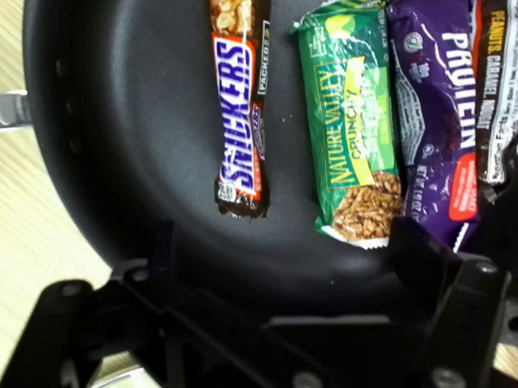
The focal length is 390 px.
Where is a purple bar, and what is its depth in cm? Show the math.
Location: (438, 107)
Edge pixels: (399, 125), (475, 125)
Size in the image = 475 - 399 = 76 px
True size ≈ 3.7 cm
Depth = focal length · true size / size in the image = 390 · 3.7 / 76 = 19.0 cm
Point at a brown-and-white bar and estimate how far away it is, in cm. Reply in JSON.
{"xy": [513, 97], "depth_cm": 19.0}
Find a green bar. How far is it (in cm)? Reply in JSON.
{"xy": [348, 124], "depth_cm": 20.4}
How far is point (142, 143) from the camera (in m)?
0.237
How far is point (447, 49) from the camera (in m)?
0.185
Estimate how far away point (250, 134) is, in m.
0.204
